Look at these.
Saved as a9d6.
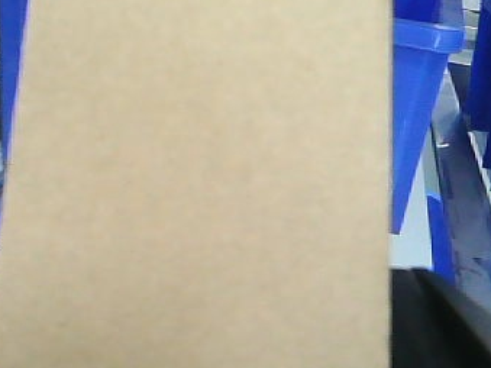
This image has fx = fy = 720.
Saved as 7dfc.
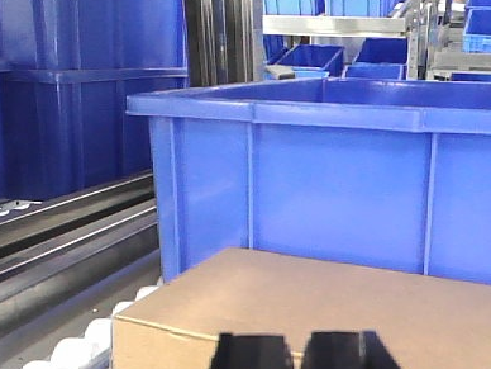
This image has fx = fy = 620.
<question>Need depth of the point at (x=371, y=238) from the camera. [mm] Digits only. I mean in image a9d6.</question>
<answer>88</answer>
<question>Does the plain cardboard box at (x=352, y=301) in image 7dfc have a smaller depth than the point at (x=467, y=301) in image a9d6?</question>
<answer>No.</answer>
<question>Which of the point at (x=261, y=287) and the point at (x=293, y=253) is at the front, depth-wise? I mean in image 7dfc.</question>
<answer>point at (x=261, y=287)</answer>
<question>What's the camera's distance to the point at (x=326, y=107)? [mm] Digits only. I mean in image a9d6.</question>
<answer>87</answer>
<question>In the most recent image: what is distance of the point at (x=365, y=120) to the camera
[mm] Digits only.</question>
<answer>416</answer>
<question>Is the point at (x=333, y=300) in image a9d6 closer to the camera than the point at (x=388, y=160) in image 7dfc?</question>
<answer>Yes.</answer>
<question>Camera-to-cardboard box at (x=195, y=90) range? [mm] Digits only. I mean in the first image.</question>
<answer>86</answer>
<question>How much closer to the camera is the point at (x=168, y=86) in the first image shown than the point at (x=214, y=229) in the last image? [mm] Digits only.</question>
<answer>411</answer>
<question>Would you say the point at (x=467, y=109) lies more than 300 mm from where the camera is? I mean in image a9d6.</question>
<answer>Yes.</answer>
